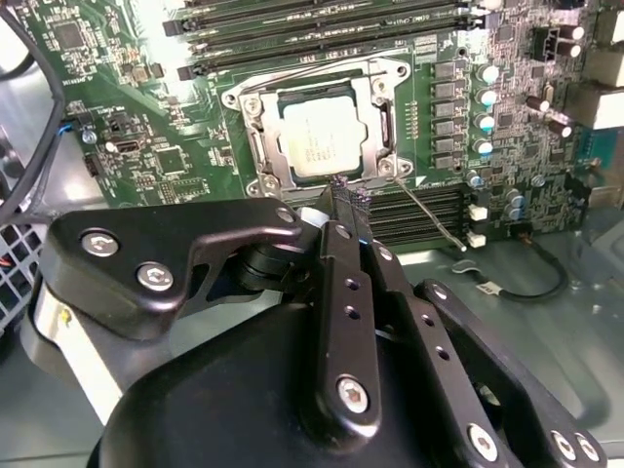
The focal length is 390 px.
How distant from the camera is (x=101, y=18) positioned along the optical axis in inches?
7.60

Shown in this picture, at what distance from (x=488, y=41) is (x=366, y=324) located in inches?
7.24

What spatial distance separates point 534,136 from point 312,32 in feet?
0.460

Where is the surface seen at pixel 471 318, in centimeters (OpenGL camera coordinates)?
(4.6, -2.5, -11.0)

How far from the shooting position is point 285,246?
0.354 feet

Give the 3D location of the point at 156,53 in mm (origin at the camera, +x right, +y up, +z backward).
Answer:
(-81, 94, -201)

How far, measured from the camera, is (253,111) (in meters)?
0.210

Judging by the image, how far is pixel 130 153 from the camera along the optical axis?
23.0 centimetres

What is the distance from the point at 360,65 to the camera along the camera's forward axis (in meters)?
0.203

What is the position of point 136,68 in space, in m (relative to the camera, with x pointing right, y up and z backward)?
(-0.092, 0.086, -0.203)

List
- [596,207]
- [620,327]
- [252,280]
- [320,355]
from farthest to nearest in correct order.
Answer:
1. [596,207]
2. [620,327]
3. [252,280]
4. [320,355]

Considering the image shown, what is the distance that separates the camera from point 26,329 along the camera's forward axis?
82 mm

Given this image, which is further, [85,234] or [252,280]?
[252,280]

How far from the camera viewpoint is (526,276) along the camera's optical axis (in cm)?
22.9

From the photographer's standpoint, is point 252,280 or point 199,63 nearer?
point 252,280

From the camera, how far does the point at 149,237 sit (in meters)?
0.080

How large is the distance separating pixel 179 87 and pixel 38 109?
0.095 m

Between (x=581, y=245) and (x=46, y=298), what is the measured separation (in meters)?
0.246

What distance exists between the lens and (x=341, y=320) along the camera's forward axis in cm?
7.8

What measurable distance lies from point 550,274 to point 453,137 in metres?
0.098

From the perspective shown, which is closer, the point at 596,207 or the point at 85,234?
the point at 85,234

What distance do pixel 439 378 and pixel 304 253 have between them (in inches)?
1.99

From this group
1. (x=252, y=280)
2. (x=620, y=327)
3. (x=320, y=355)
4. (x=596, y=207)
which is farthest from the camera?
(x=596, y=207)
